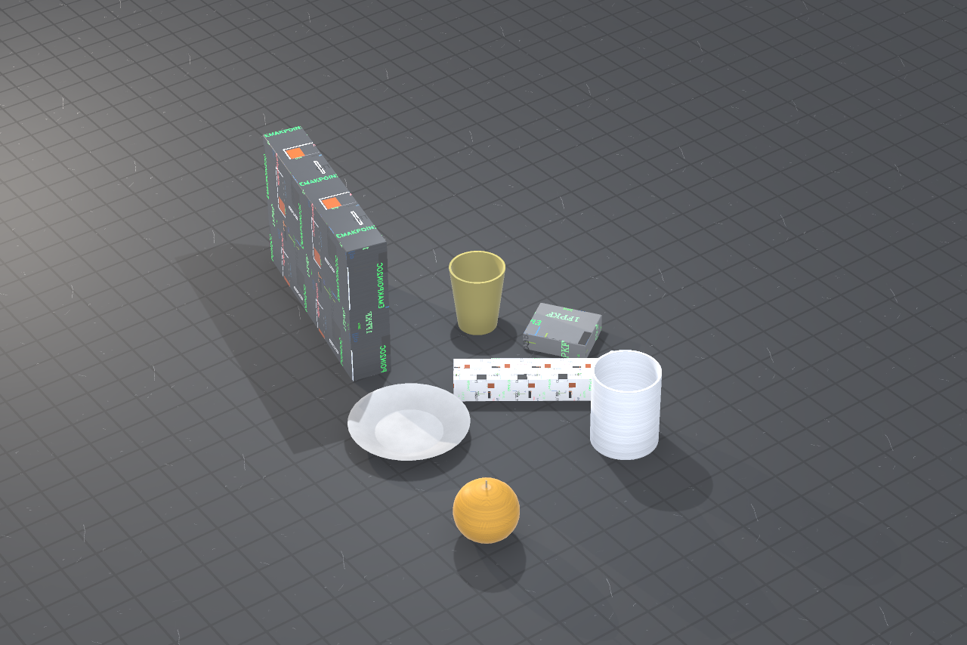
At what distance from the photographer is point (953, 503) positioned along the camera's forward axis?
293.8 centimetres

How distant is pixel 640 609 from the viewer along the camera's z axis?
109.79 inches

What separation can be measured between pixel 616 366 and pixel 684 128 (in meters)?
0.724

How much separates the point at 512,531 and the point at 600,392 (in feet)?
0.719

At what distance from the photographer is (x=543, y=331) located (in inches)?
125.22

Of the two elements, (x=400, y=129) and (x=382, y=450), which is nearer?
(x=382, y=450)

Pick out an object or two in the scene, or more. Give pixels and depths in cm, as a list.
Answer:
- plate (409, 421): 306.5 cm
- box (328, 252): 309.1 cm

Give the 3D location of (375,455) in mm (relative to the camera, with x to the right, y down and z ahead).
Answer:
(-135, 166, 2986)

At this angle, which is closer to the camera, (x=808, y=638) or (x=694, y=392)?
(x=808, y=638)

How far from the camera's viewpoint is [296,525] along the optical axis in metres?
2.911

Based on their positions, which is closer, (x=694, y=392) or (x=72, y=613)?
(x=72, y=613)

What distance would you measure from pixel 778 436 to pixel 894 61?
0.980 meters

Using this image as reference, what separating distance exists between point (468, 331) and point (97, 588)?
26.17 inches

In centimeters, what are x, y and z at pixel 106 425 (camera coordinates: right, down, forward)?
(-48.6, 13.3, 306.8)

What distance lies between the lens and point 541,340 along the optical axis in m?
3.175

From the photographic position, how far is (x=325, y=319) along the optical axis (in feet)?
10.451

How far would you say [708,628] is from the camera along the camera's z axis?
2.763 metres

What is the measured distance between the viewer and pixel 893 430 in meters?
3.053
